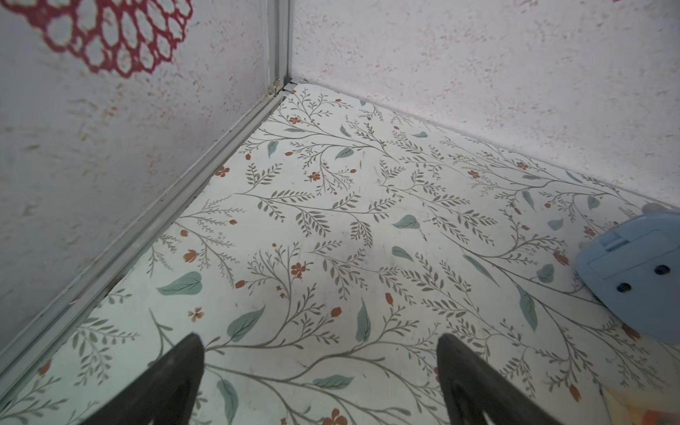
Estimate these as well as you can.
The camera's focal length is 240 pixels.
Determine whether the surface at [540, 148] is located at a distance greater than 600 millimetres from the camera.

No.

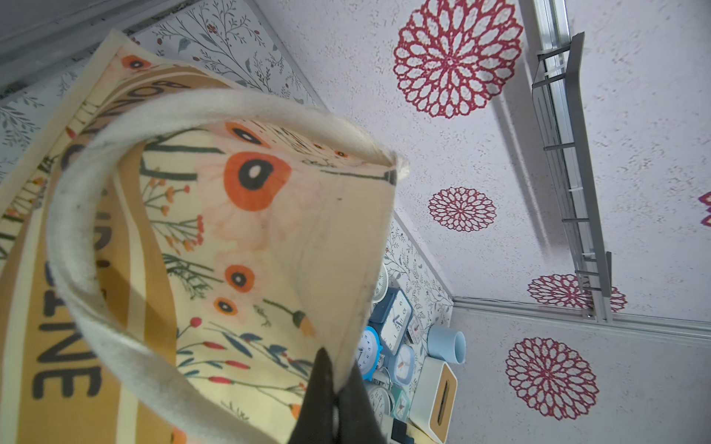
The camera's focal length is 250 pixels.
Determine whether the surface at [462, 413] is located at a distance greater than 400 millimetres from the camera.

Yes.

